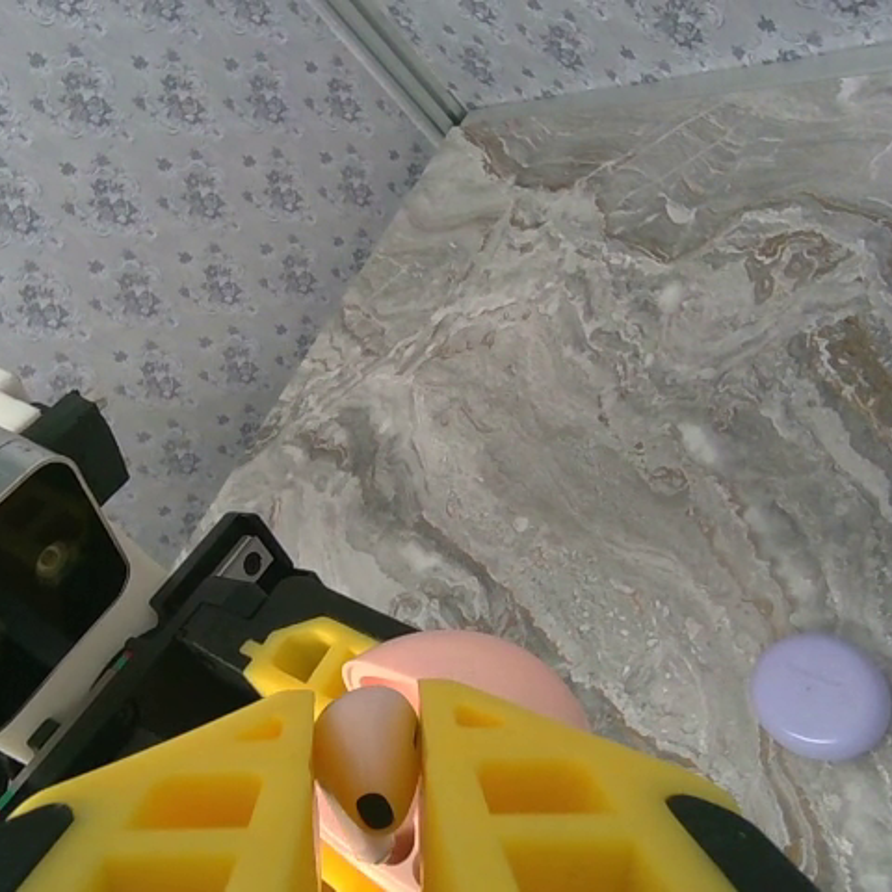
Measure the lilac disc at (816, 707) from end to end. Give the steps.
Physical size ~ 4.9 cm
Endpoints: (796, 753), (847, 642)
Size in pixels = sqrt((847 - 796)**2 + (753 - 642)**2) = 122 px
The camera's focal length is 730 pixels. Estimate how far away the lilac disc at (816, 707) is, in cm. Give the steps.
Depth = focal length * physical size / size in pixels = 730 * 4.9 / 122 = 29.3 cm
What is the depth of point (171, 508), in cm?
78.1
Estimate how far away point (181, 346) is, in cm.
74.0
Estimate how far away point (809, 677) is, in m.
0.29
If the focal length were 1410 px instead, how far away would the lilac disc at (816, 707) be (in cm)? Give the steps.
Depth = focal length * physical size / size in pixels = 1410 * 4.9 / 122 = 56.6 cm
